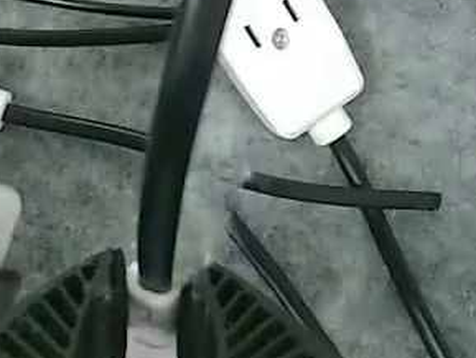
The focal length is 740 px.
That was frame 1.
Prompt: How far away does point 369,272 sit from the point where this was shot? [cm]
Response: Around 21 cm.

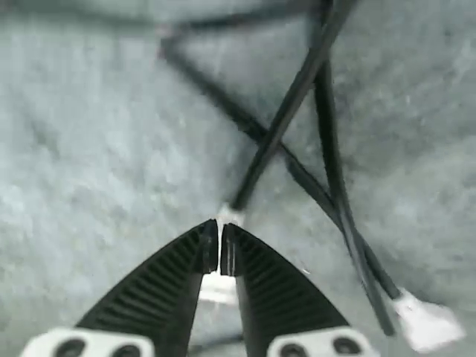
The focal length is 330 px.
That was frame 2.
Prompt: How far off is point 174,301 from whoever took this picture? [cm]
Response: Around 9 cm.

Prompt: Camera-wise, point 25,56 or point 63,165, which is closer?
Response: Point 25,56.

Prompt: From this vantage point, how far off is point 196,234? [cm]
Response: Around 12 cm.

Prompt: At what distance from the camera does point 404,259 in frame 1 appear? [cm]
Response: Around 21 cm.

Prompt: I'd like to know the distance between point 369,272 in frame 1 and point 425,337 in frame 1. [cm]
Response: Around 2 cm.

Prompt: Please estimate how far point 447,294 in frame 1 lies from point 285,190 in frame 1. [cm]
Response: Around 5 cm.

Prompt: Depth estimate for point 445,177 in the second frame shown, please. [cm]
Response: Around 12 cm.

